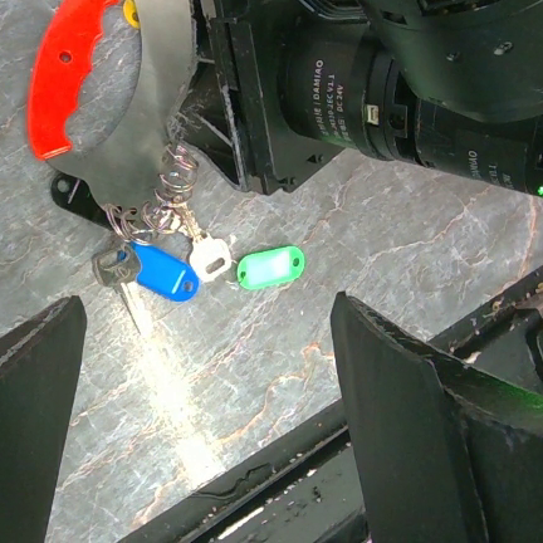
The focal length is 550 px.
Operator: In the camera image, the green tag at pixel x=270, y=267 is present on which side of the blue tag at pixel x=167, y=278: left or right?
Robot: right
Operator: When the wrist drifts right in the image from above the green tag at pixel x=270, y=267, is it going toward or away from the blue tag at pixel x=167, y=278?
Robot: away from
